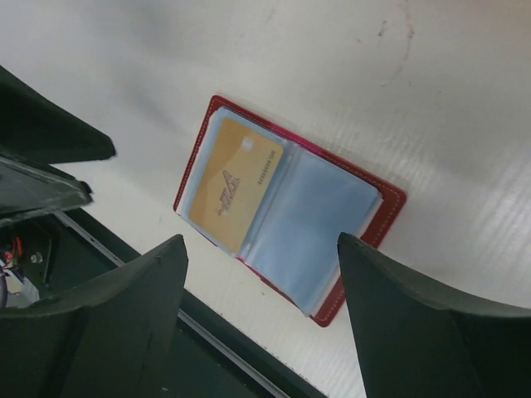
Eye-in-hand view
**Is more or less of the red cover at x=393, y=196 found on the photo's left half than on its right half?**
less

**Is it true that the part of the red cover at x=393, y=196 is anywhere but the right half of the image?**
no

